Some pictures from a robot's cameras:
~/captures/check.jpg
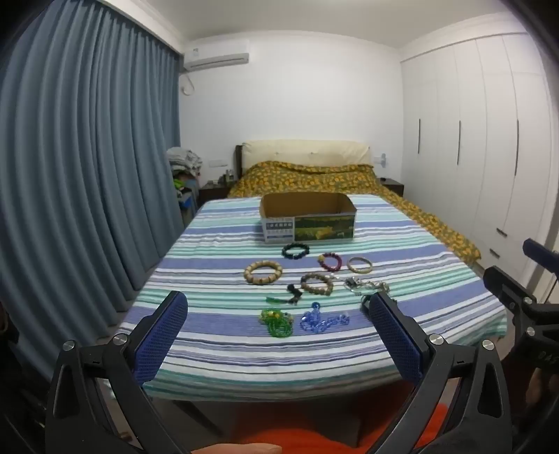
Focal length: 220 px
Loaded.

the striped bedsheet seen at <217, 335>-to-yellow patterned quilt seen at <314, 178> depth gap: 206.5cm
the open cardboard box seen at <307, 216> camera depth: 60.0cm
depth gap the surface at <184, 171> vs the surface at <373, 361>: 209.8cm
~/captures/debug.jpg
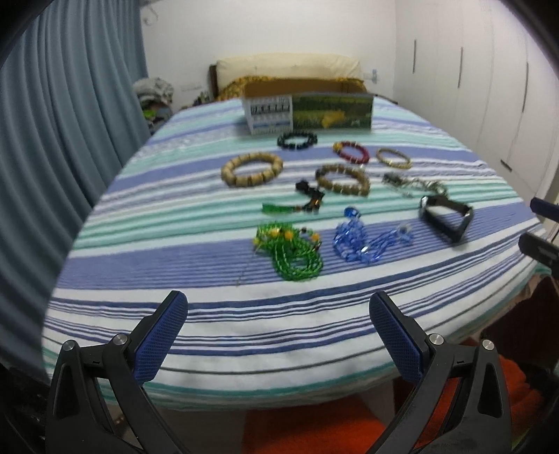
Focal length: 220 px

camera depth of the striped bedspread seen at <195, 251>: 20.3cm
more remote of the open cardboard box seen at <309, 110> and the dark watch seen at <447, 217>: the open cardboard box
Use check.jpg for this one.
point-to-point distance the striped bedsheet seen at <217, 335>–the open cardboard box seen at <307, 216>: 39.6cm
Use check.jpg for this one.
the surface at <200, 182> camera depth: 278.3cm
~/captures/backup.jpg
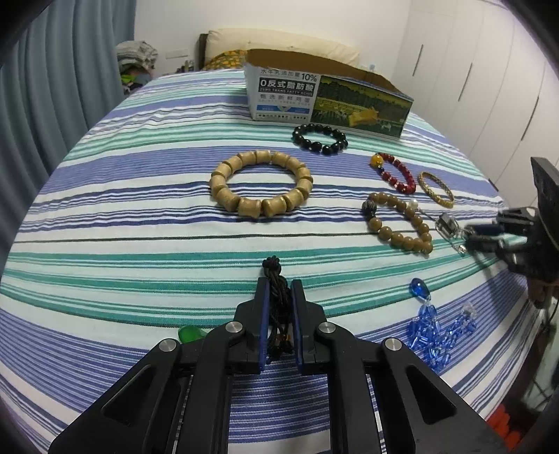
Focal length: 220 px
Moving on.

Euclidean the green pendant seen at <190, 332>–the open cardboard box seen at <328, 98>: 31.5cm
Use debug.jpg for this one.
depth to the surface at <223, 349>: 13.5cm
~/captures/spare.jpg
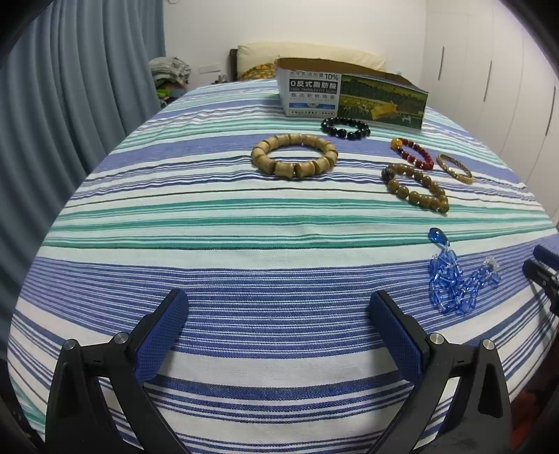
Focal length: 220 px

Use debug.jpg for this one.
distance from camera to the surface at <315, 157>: 32.6cm
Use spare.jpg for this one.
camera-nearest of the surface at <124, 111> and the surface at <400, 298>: the surface at <400, 298>
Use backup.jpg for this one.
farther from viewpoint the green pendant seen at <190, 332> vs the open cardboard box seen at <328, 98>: the open cardboard box
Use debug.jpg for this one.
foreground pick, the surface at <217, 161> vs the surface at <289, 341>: the surface at <289, 341>
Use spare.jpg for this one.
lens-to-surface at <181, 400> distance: 7.0cm
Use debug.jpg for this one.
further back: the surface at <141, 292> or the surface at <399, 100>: the surface at <399, 100>
